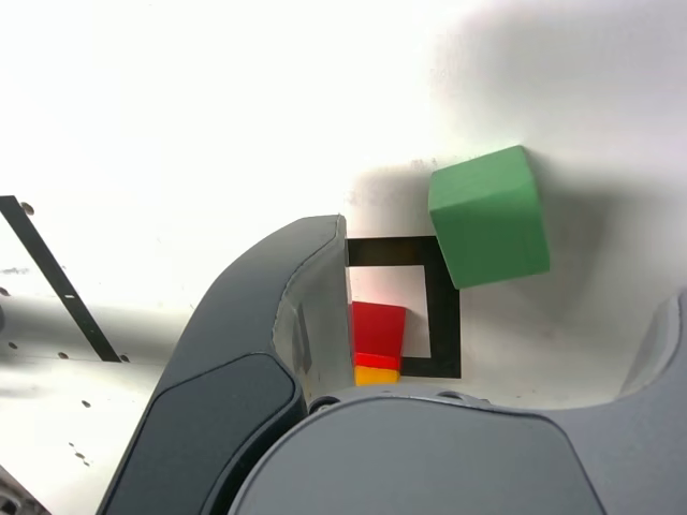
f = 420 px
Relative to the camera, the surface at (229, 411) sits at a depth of 6.6 centimeters.
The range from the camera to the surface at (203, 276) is 26.6 centimeters.
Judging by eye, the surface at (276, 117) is 19.8 centimeters from the camera.
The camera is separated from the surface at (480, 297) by 23.0 centimeters.
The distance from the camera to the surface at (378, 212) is 21.4 centimeters.
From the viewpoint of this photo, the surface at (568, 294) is 21.7 centimeters away.
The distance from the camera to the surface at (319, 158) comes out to 20.5 centimeters.
